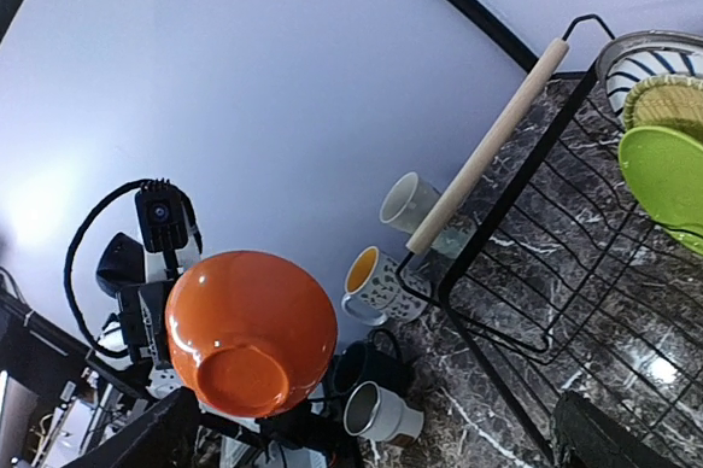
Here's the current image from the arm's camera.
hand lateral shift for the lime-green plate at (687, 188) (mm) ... right: 259
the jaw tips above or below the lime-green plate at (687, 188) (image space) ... below
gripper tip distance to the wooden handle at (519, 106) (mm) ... 318
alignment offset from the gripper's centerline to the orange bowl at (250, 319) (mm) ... left: 69, then down: 59
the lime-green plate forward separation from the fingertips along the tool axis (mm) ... 194
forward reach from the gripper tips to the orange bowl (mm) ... 106
